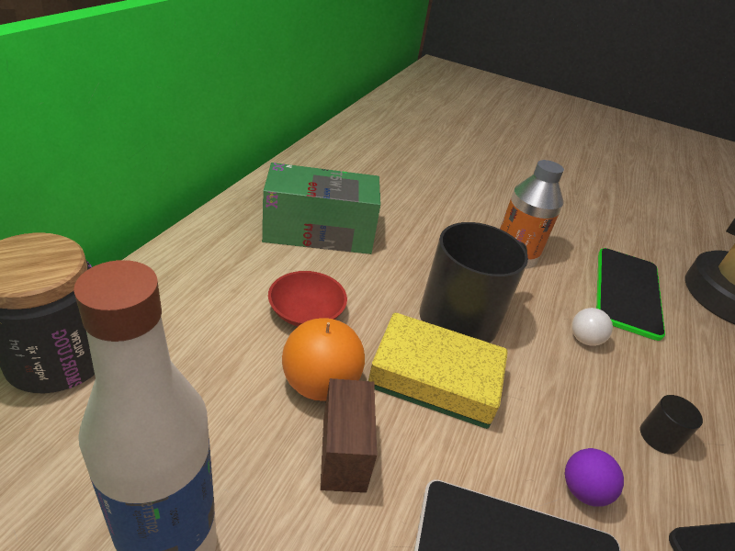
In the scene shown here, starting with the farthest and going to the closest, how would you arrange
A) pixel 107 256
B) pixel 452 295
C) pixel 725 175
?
pixel 725 175
pixel 107 256
pixel 452 295

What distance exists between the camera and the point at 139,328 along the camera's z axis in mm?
209

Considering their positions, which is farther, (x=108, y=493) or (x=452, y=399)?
(x=452, y=399)

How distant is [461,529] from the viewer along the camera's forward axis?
15.04 inches

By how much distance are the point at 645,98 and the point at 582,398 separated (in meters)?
0.912

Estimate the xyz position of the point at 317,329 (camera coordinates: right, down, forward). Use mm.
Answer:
(-41, 44, 437)

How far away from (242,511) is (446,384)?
0.190m

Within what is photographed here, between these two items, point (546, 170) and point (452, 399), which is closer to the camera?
point (452, 399)

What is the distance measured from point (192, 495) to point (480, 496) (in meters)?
0.223

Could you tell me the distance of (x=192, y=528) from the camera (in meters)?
0.299

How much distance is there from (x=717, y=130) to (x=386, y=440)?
110.0 centimetres

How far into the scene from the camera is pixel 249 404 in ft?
1.468

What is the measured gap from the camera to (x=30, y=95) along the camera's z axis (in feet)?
1.409

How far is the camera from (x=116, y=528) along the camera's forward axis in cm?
28.1

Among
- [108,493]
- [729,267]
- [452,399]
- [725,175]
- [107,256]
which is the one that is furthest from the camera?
[725,175]

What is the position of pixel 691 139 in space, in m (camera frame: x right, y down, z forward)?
(0.675, -0.284, 1.103)

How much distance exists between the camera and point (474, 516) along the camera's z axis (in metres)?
0.391

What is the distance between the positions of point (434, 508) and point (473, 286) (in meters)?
0.194

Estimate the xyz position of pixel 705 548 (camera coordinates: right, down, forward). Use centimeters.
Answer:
(25.3, 20.5, 39.7)

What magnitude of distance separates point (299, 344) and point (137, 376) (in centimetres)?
21.1

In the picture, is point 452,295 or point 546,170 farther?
point 546,170

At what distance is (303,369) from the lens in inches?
16.65

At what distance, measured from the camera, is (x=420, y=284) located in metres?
0.605
